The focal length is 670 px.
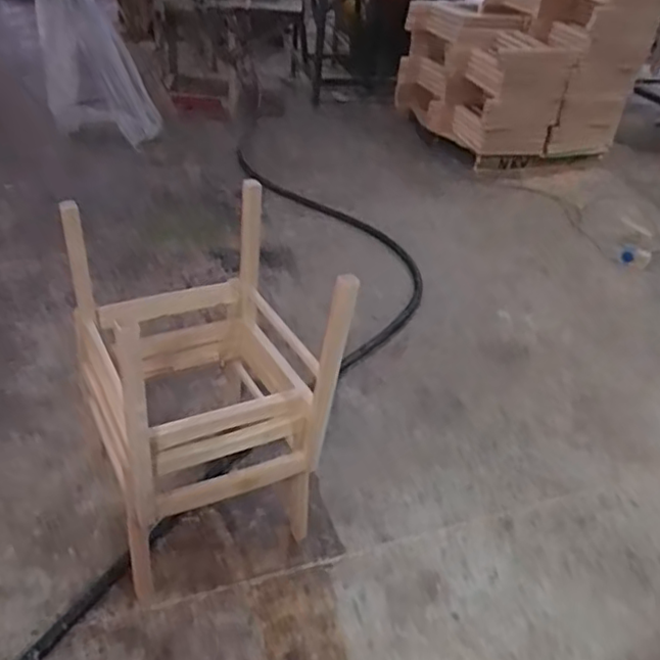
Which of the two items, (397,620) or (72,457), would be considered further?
(72,457)

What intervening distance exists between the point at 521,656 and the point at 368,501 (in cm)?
55.3

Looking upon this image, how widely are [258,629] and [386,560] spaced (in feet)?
1.227

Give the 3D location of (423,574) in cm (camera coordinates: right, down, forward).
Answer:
(24.1, 63.0, 172.6)

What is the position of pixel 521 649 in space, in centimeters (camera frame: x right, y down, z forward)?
(45.4, 75.6, 158.8)

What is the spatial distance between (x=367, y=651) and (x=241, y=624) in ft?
0.997

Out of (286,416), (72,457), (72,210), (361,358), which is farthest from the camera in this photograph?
(361,358)

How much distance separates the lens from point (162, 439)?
4.642 feet

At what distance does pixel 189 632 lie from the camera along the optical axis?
1553 millimetres

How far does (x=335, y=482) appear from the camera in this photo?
6.405 ft

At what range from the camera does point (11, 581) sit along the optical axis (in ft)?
5.313

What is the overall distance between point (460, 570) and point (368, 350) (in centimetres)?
94.7

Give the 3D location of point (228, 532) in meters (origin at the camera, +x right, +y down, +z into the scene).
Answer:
(-0.263, 0.525, 1.737)

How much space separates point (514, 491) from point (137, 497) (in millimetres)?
1119

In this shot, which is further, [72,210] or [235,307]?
[235,307]

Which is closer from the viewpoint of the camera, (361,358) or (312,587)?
(312,587)

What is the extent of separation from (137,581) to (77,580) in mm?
152

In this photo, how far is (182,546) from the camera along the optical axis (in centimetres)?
172.4

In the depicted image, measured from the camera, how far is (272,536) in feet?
5.640

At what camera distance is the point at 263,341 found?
1.775 meters

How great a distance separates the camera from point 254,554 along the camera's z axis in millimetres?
1692

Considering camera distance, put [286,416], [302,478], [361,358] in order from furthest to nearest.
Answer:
[361,358] > [302,478] > [286,416]

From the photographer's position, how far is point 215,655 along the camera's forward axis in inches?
58.76
